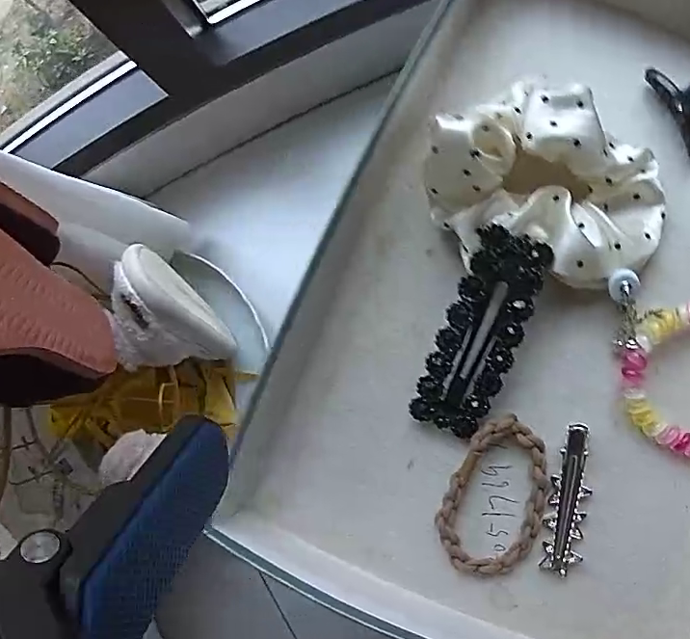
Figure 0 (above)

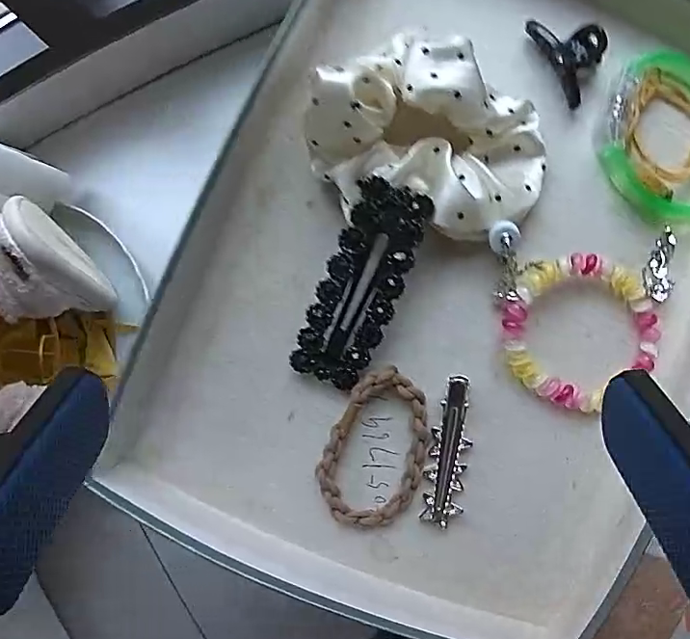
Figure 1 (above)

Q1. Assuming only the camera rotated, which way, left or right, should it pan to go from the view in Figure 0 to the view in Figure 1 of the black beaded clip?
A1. Right

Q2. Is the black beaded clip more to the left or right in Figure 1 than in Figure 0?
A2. Left

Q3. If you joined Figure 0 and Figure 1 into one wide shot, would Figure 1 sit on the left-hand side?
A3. No

